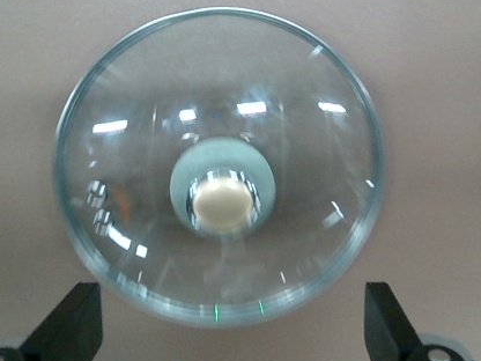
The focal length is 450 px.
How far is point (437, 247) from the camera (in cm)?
36.9
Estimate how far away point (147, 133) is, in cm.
32.8
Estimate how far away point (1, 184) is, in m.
0.325
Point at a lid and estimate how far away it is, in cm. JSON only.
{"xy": [120, 96], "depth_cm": 32.1}
